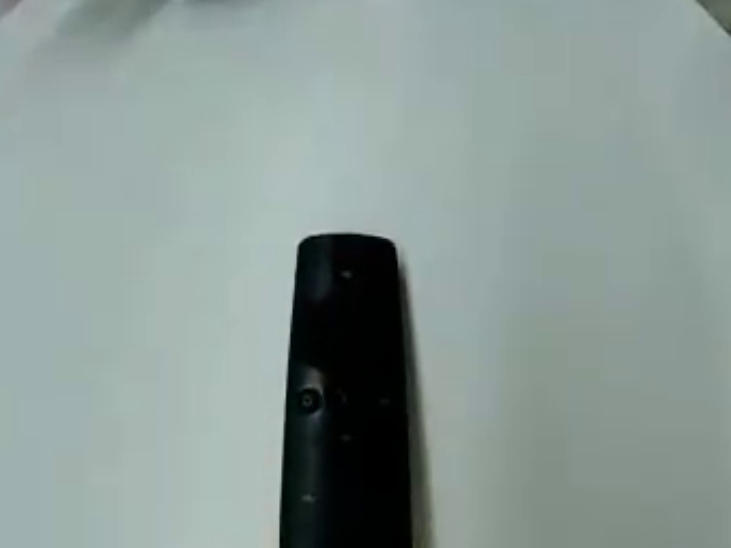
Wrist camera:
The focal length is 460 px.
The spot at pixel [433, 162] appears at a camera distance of 8 inches.
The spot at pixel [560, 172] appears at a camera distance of 8 inches.
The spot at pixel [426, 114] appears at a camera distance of 9 inches.
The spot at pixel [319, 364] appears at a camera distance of 5 inches.
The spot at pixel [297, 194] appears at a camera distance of 8 inches.
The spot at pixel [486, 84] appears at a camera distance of 9 inches.
